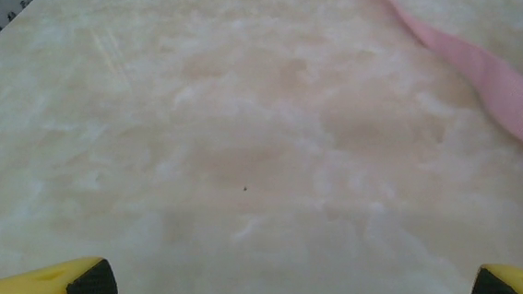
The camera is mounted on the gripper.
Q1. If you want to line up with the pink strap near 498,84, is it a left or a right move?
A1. right

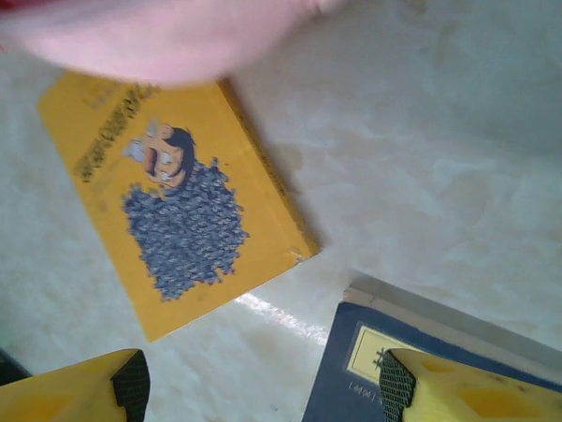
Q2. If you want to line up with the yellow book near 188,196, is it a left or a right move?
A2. left

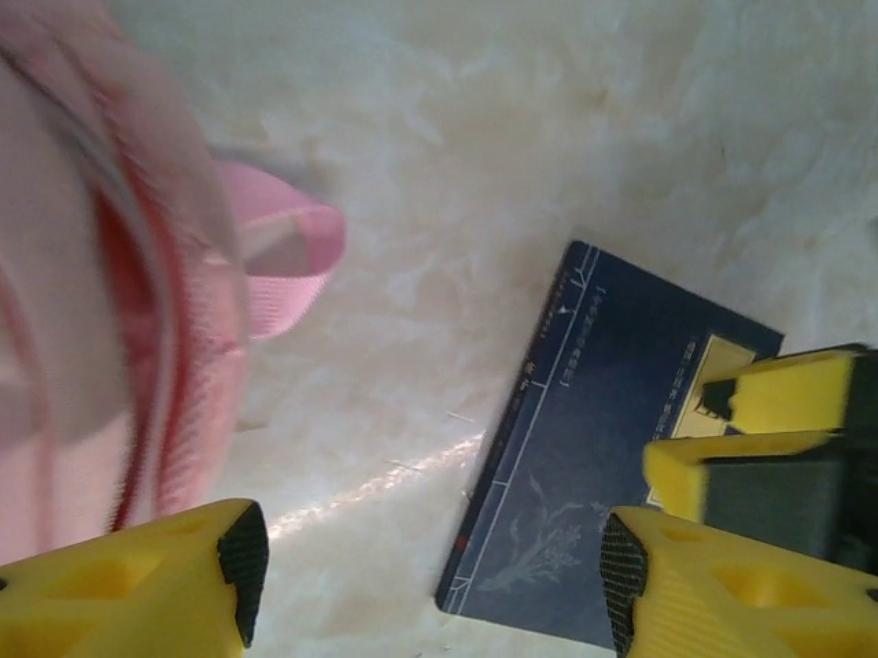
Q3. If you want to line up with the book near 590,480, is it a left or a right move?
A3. right

